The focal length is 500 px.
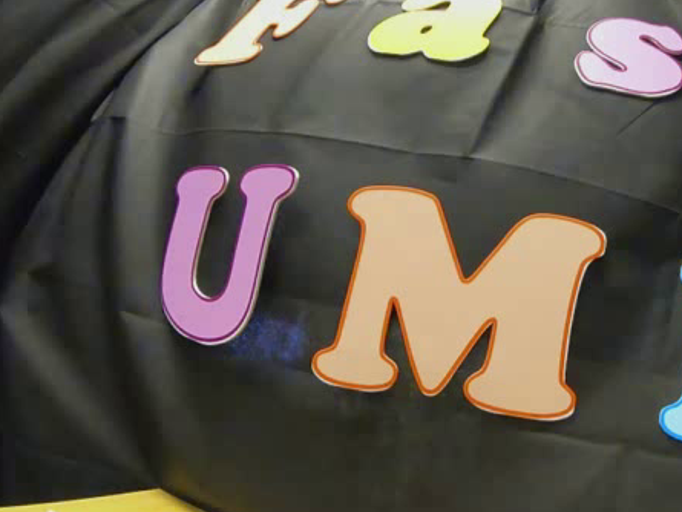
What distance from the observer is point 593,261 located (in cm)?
57.1

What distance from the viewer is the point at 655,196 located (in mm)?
580

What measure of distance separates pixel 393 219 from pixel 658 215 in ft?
1.195

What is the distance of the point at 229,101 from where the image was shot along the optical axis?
0.875 meters

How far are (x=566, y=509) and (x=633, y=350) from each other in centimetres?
25.3

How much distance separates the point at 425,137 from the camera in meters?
0.713

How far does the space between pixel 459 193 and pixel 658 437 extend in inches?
17.78

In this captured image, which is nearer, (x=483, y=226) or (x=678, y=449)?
(x=678, y=449)

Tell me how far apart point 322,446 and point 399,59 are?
700 millimetres

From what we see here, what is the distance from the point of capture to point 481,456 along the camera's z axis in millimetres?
549

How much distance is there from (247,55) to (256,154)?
0.985 feet

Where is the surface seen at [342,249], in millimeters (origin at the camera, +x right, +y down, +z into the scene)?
(2, -10, 685)

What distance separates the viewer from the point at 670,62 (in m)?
0.681

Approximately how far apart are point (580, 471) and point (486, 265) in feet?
1.052

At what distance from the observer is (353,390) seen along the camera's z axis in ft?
2.069

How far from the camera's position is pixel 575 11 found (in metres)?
0.790

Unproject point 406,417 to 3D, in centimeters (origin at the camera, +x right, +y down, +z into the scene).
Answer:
(7.7, 23.2, 59.9)

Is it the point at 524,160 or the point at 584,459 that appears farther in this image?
the point at 524,160

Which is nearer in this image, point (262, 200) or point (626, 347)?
point (626, 347)

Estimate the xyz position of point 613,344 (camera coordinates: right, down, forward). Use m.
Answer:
(0.334, 0.120, 0.529)

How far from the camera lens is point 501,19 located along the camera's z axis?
795 millimetres
